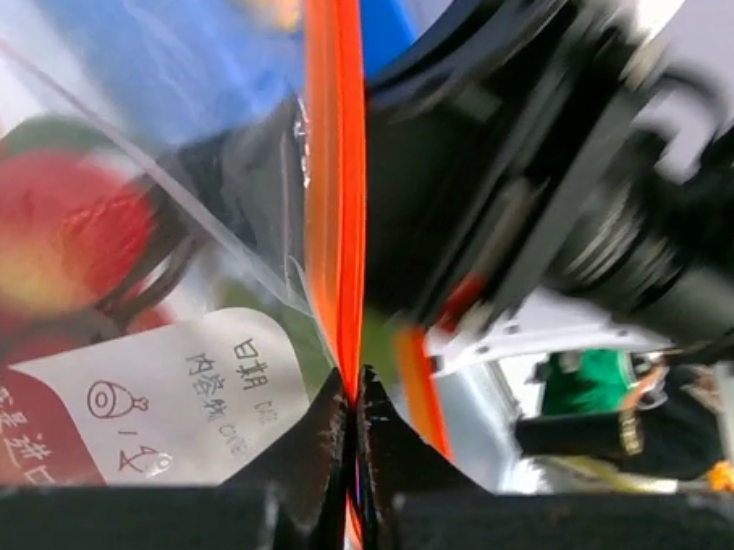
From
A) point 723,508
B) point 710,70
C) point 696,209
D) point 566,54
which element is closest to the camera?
point 723,508

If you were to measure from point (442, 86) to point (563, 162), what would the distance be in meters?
0.04

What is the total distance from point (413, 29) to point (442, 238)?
1.736ft

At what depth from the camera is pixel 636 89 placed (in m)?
0.16

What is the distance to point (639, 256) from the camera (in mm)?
193

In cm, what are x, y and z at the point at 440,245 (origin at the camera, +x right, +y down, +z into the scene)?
(2.0, -0.9, 17.6)

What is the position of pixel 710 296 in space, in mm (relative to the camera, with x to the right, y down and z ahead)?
(114, 7, 208)

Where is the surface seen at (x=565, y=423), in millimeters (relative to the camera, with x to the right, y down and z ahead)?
(302, 224, 956)

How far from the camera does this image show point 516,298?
186 millimetres

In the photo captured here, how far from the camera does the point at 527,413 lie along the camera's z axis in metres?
1.05

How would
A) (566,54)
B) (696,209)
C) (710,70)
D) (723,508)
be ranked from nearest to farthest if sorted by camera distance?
(723,508), (566,54), (696,209), (710,70)

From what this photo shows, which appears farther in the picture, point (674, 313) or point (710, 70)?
point (710, 70)

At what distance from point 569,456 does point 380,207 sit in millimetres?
875

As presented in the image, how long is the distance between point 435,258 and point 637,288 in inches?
2.82

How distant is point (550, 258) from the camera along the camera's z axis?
17.8 centimetres

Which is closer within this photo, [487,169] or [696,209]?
[487,169]

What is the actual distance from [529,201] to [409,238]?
0.118 ft

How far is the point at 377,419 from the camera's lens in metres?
0.11

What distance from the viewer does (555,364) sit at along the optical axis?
1.34m

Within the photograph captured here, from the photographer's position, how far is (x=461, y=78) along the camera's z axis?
160mm

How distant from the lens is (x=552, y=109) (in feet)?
0.53

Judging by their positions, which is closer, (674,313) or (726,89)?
(674,313)

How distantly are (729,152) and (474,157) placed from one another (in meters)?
0.11
